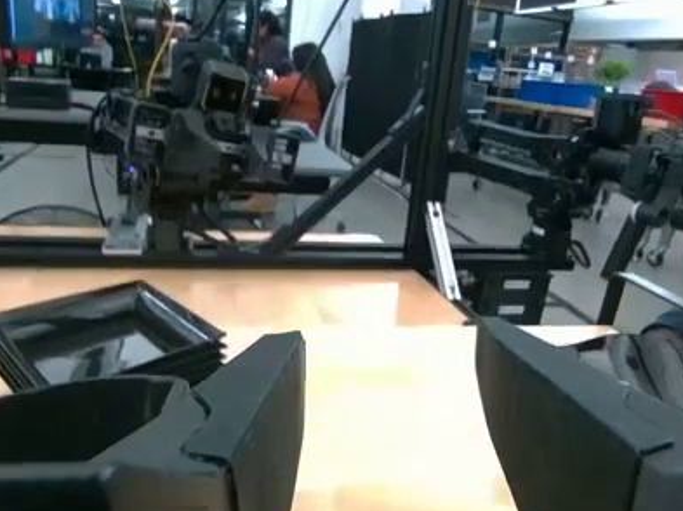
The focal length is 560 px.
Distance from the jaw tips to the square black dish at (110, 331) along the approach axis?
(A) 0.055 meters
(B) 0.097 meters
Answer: (B) 0.097 meters
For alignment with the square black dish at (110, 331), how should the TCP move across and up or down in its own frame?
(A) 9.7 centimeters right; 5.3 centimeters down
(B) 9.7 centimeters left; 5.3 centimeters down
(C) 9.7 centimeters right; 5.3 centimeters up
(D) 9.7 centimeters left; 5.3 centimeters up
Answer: (B) 9.7 centimeters left; 5.3 centimeters down
